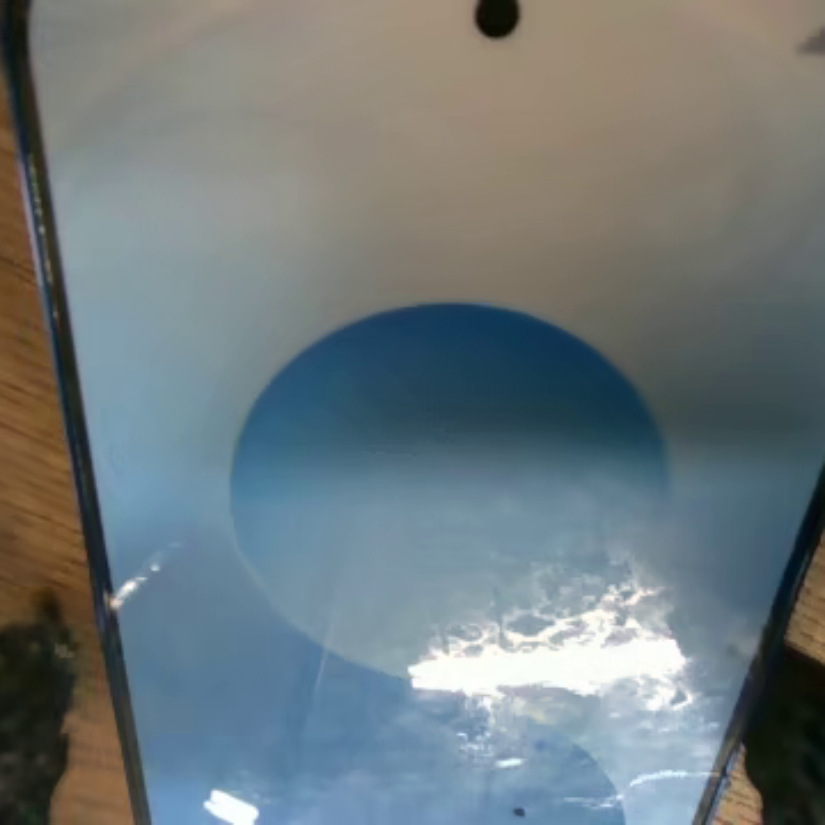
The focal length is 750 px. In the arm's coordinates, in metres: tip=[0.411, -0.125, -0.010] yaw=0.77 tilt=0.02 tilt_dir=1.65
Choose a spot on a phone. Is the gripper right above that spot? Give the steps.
Phone: pixel (480, 250)
Going straight down, the gripper lands at: (411, 678)
Error right in the picture ~ 0.006 m
Error up in the picture ~ 0.056 m
Picture right, in the arm's axes = (cos(yaw), sin(yaw)) = (cos(0.77), sin(0.77)) = (0.718, 0.696)
Picture up, in the arm's axes = (-sin(yaw), cos(yaw)) = (-0.696, 0.718)
Move = error right * picture right + error up * picture up = 0.006 * (0.718, 0.696) + 0.056 * (-0.696, 0.718) = (-0.035, 0.044) m
New position = tip + move = (0.411, -0.125) + (-0.035, 0.044) = (0.376, -0.081) m
Length of the move = sqrt((-0.035)**2 + 0.044**2) = 0.056 m
Lined up (within 0.02 m)? 0.056 >= 0.02, so no
